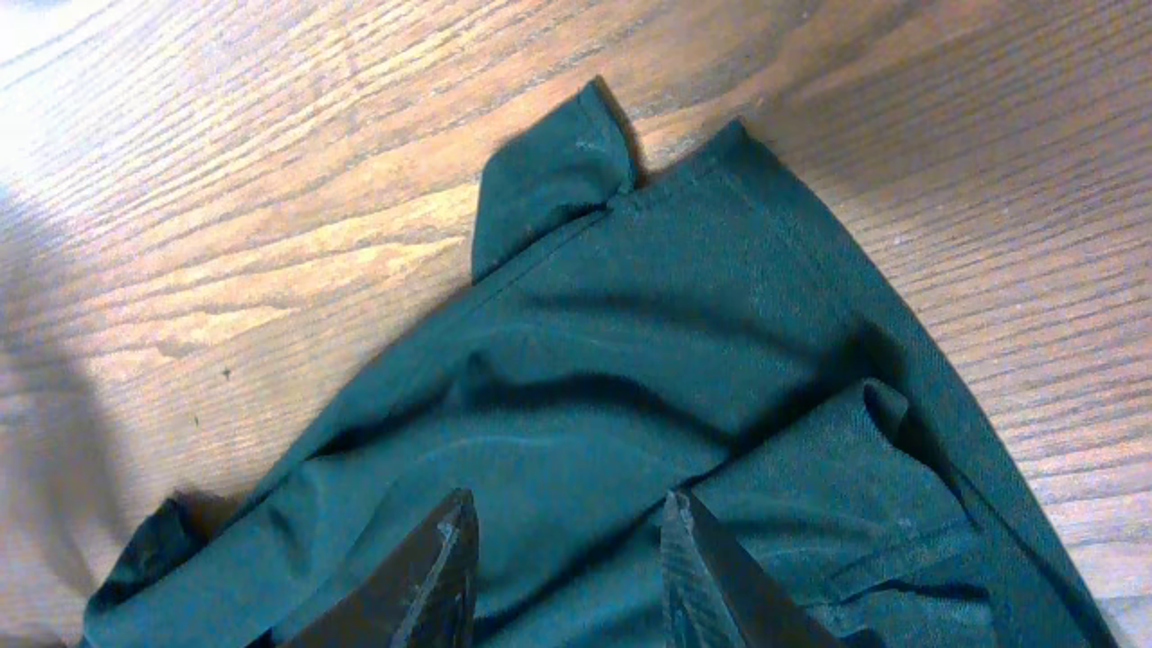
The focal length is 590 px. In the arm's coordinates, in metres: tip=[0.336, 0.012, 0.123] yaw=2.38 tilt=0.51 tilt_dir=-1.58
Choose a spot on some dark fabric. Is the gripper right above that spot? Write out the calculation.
Dark fabric: pixel (681, 344)
Going straight down, the gripper lands at: (699, 395)
Gap right in the image ≈ -0.007 m
Gap up in the image ≈ 0.018 m
Image right, in the arm's axes = (cos(yaw), sin(yaw)) = (cos(2.38), sin(2.38)) = (-0.724, 0.690)
Image up, in the arm's axes = (-sin(yaw), cos(yaw)) = (-0.690, -0.724)
Move = gap right × image right + gap up × image up = -0.007 × (-0.724, 0.690) + 0.018 × (-0.690, -0.724) = (-0.007, -0.018) m
Target = tip + move = (0.336, 0.012) + (-0.007, -0.018) = (0.329, -0.006) m
Length of the move = √((-0.007)² + (-0.018)²) = 0.019 m
Lined up (within 0.02 m)? 0.019 < 0.02, so yes
